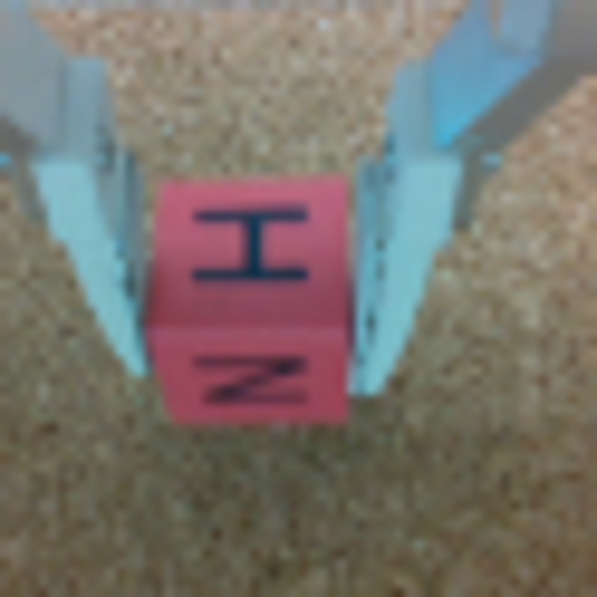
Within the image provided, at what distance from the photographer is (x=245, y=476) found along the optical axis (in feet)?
0.738

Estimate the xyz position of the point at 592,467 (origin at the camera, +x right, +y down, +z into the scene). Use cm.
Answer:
(6.3, 3.6, 22.0)

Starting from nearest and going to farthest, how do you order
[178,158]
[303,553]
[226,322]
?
[226,322]
[303,553]
[178,158]

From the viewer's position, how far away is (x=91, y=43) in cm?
27.7

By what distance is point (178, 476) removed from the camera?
0.226 metres

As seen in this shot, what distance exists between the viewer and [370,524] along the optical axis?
0.218m

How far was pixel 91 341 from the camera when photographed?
0.241 meters

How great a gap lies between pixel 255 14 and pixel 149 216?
0.067 m

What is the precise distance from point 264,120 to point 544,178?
0.072 metres

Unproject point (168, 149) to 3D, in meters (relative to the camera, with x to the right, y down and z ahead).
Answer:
(-0.034, -0.039, 0.262)

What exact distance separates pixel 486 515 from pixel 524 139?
9.5 cm

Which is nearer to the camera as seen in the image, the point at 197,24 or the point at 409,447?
the point at 409,447

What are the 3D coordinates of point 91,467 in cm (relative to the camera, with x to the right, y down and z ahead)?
(-4.7, 3.8, 22.8)

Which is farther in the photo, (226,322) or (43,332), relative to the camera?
(43,332)

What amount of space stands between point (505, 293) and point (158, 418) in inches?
3.38

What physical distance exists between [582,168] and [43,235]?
0.441ft

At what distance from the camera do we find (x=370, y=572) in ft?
0.702

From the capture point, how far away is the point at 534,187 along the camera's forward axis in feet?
0.820

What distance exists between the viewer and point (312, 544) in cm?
21.8

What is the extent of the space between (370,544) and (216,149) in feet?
0.354

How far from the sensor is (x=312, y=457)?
22.6 centimetres

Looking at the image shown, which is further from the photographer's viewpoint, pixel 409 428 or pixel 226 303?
pixel 409 428

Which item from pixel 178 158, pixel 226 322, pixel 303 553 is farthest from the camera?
pixel 178 158
